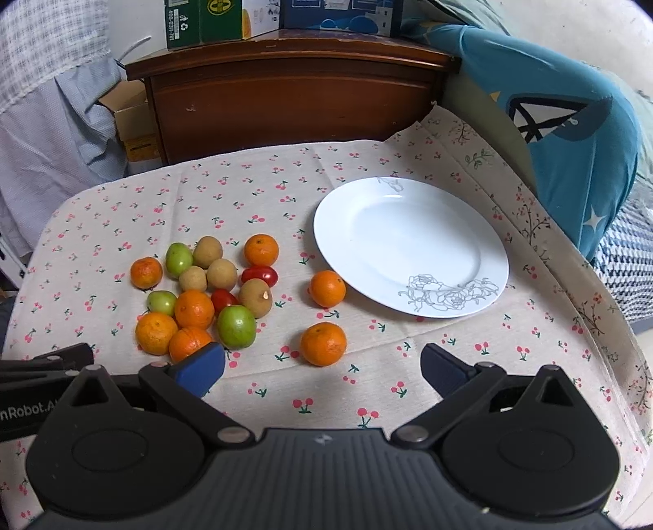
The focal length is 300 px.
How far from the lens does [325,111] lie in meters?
0.417

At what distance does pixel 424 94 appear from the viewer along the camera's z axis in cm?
39.6

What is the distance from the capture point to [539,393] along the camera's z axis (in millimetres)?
62

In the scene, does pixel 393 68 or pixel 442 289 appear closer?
pixel 442 289

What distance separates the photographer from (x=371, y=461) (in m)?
0.049

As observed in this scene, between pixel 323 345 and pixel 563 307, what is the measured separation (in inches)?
9.73

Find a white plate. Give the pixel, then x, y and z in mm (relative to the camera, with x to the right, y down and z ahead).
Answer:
(412, 245), at (92, -29, 298)

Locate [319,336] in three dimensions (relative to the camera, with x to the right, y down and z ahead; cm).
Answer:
(-0.2, 4.3, 20.6)

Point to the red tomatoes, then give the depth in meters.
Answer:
(259,275), 0.250 meters

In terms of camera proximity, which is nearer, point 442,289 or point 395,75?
point 442,289

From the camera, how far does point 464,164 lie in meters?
0.344

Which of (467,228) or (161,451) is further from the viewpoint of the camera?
(467,228)

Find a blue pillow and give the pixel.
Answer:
[571,135]

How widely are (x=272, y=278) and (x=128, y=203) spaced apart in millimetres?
247

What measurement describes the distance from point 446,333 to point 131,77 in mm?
519

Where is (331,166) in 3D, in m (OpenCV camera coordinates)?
(0.012, -0.144, 0.393)

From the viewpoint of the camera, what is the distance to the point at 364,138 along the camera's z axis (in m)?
0.456

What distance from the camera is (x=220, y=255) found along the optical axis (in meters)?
0.268

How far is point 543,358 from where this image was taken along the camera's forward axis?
21.8cm

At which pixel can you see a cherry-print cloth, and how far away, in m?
(123,212), 0.322 m

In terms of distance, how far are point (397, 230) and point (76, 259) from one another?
37.1 cm

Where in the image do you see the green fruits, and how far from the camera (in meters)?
[237, 326], 0.207 meters
